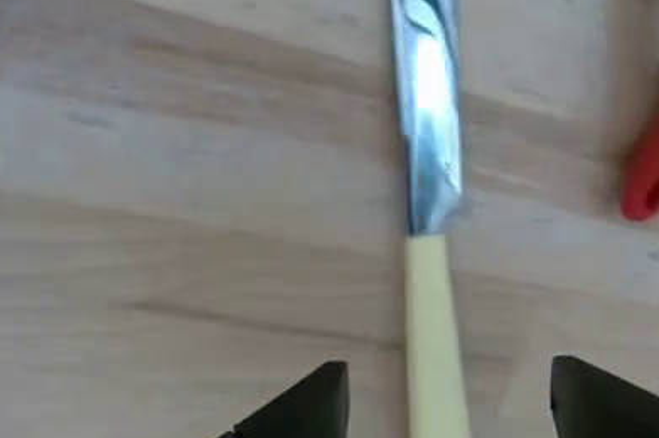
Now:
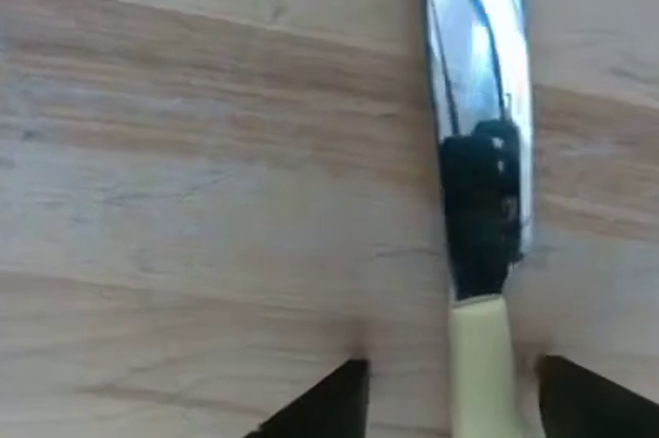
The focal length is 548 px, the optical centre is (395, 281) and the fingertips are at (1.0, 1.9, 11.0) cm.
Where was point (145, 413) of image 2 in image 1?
[173, 325]
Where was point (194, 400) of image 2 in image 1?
[213, 310]
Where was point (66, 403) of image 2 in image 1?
[111, 315]
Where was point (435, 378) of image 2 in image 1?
[389, 299]
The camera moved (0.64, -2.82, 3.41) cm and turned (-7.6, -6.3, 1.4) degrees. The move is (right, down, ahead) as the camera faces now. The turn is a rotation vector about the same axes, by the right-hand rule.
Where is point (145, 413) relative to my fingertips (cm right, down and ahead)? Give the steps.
Same point in image 1: (173, 325)
Lens distortion: small
With the camera's turn undone = (173, 325) rotated by (7.6, 6.3, -1.4) degrees = (241, 256)
Shift in y = 256 - 413 = -157 px
Pixels from centre = 256 - 281 = -25 px
Depth = (focal length * move down - pixels from centre * move ahead) / shift = (548 * (-2.82) - (-25) * 3.41) / (-157) = (-1545.36 - (-85.25)) / (-157) = -1460.11 / (-157) = 9.3 cm
Right of the camera = (x - centre x) * depth / focal length = (145 - 395) * 9.3 / 548 = -4.2 cm
Down from the camera = (y - centre y) * depth / focal length = (413 - 281) * 9.3 / 548 = 2.2 cm
From the fingertips = (right, down, depth) - fingertips = (-4.2, 2.2, 9.3) - (1.0, 1.9, 11.0) = (-5.2, 0.3, -1.7) cm
Between the fingers? no
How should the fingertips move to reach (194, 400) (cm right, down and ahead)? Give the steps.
Same point in image 1: (213, 310)
Lens distortion: small
With the camera's turn undone = (213, 310) rotated by (7.6, 6.3, -1.4) degrees = (278, 241)
Shift in y = 241 - 400 = -159 px
Pixels from centre = 241 - 281 = -40 px
Depth = (focal length * move down - pixels from centre * move ahead) / shift = (548 * (-2.82) - (-40) * 3.41) / (-159) = (-1545.36 - (-136.4)) / (-159) = -1408.96 / (-159) = 8.9 cm
Right of the camera = (x - centre x) * depth / focal length = (194 - 395) * 8.9 / 548 = -3.3 cm
Down from the camera = (y - centre y) * depth / focal length = (400 - 281) * 8.9 / 548 = 1.9 cm
From the fingertips = (right, down, depth) - fingertips = (-3.3, 1.9, 8.9) - (1.0, 1.9, 11.0) = (-4.3, 0.0, -2.1) cm
Between the fingers? maybe
